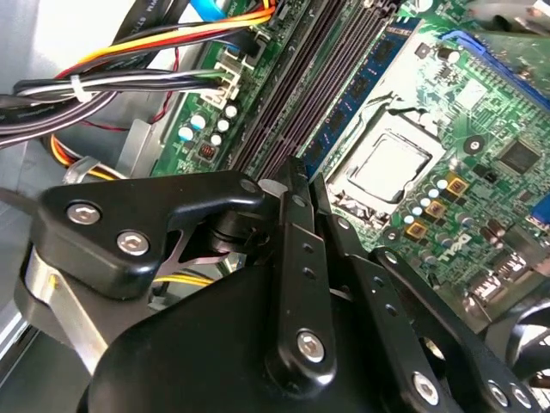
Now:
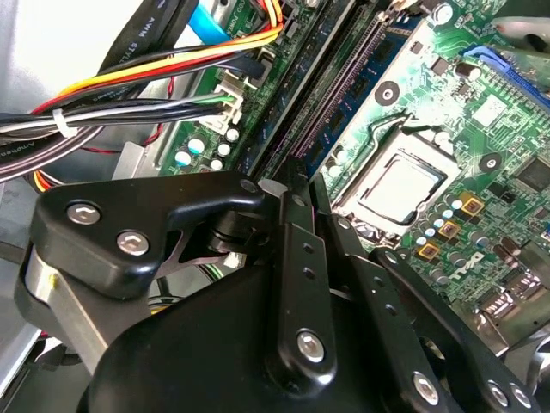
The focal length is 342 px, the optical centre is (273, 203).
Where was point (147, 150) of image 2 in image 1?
[153, 128]
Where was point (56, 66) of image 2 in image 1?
[73, 49]
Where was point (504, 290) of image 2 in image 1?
[492, 273]
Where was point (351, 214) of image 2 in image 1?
[342, 192]
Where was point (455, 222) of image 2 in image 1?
[442, 202]
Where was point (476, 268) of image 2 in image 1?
[464, 250]
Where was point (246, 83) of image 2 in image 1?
[243, 63]
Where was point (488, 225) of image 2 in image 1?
[474, 207]
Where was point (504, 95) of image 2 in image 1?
[484, 80]
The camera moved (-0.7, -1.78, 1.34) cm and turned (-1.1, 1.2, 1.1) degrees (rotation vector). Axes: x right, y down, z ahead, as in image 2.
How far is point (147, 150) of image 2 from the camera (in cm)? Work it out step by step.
In image 1: (153, 128)
Lens distortion: small
With the camera's turn undone = (153, 128) rotated by (1.1, -1.2, -1.1) degrees = (143, 123)
Shift in y = 123 - 150 = -27 px
Pixels from centre = 123 - 203 = -80 px
Depth = (focal length · move down - pixels from centre · move ahead) / shift = (342 · (-1.78) - (-80) · 1.34) / (-27) = (-608.76 - (-107.2)) / (-27) = -501.56 / (-27) = 18.6 cm
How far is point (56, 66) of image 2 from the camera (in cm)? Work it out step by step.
In image 1: (73, 49)
Lens distortion: small
With the camera's turn undone = (73, 49) rotated by (1.1, -1.2, -1.1) degrees = (58, 43)
Shift in y = 43 - 66 = -23 px
Pixels from centre = 43 - 203 = -160 px
Depth = (focal length · move down - pixels from centre · move ahead) / shift = (342 · (-1.78) - (-160) · 1.34) / (-23) = (-608.76 - (-214.4)) / (-23) = -394.36 / (-23) = 17.1 cm
